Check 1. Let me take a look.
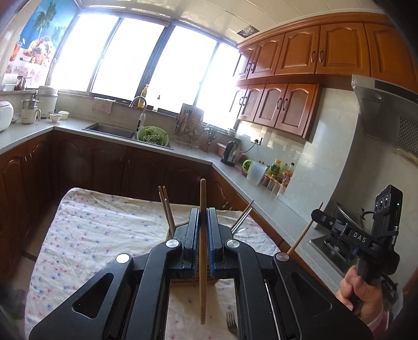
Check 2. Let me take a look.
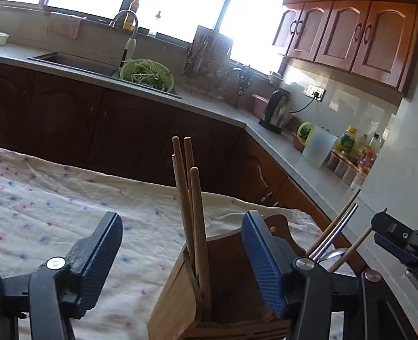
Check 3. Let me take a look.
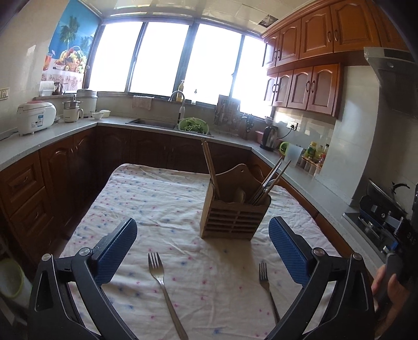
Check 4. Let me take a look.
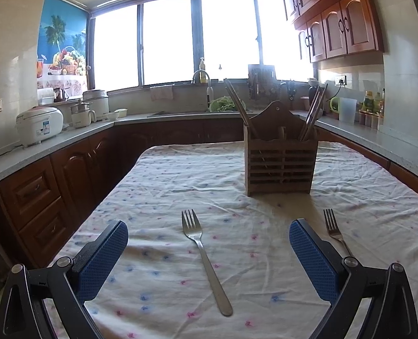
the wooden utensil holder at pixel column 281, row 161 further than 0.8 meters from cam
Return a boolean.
false
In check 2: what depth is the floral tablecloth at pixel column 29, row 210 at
The floral tablecloth at pixel column 29, row 210 sits about 0.30 meters away.
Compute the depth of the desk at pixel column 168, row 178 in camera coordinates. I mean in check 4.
The depth is 0.49 meters.
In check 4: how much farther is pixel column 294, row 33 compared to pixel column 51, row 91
Roughly 0.37 meters farther from the camera.
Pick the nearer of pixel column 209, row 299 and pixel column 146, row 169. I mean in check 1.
Pixel column 209, row 299 is closer.
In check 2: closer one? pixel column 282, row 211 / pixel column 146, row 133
Pixel column 282, row 211 is closer.
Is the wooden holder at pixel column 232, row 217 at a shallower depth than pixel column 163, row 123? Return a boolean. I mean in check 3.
true
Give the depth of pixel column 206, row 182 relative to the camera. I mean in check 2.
1.39 meters.
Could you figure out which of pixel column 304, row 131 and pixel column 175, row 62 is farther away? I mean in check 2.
Farther: pixel column 175, row 62
